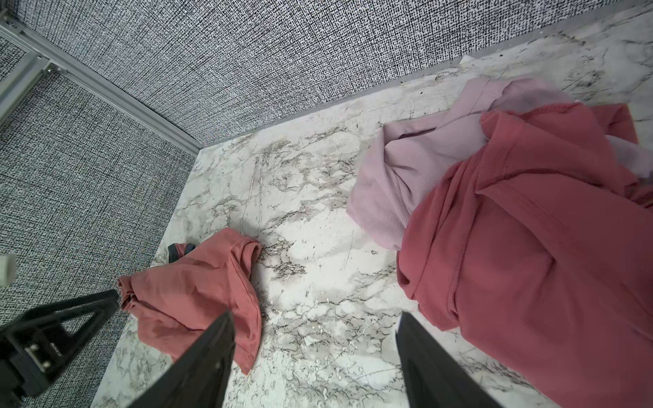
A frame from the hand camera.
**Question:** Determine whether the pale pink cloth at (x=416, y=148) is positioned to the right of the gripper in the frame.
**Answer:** yes

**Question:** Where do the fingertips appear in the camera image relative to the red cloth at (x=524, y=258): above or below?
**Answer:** below

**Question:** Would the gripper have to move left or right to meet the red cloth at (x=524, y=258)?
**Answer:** right

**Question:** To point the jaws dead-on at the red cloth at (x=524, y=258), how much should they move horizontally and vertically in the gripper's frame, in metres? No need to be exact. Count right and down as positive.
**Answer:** 0.16, 0.03

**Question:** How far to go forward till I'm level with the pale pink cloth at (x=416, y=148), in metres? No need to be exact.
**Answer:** 0.21

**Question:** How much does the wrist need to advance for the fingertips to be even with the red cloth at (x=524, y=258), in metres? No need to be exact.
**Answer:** 0.08

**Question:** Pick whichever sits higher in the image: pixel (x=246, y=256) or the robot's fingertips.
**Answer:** pixel (x=246, y=256)

